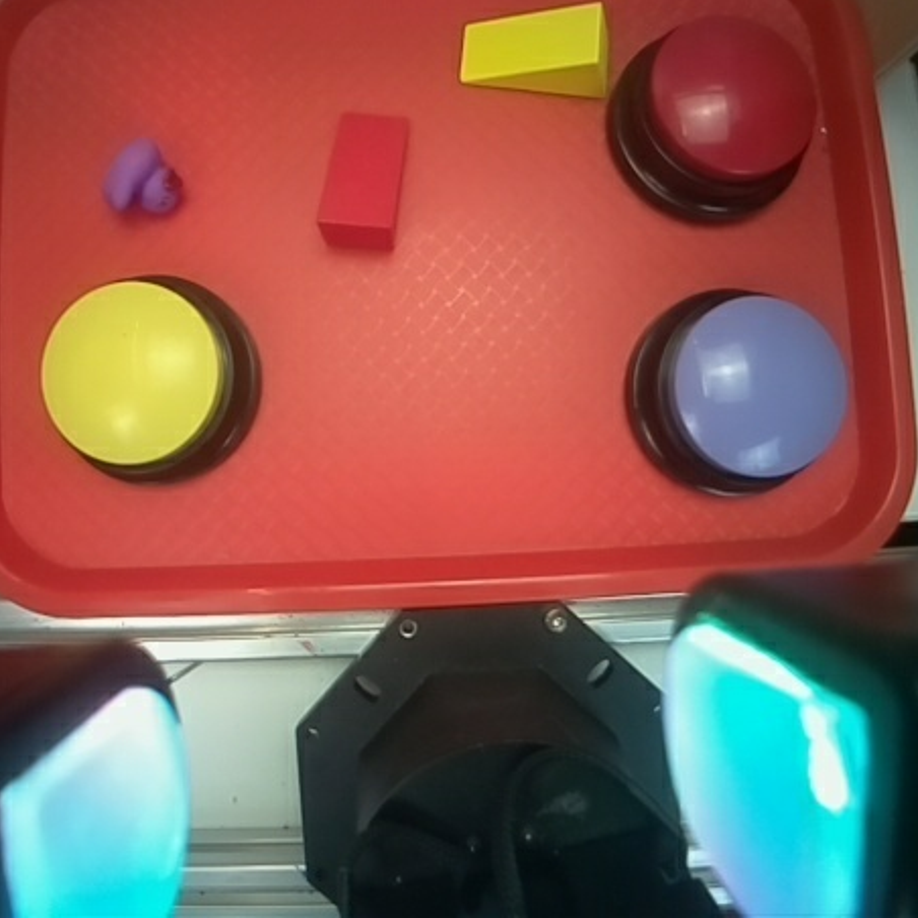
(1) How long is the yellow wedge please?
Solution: 6.5 centimetres
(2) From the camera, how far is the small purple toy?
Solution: 27.9 centimetres
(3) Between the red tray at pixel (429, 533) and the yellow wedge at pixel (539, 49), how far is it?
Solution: 21.4 centimetres
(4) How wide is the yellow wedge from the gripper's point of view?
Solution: 3.2 centimetres
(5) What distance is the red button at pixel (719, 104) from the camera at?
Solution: 25.8 centimetres
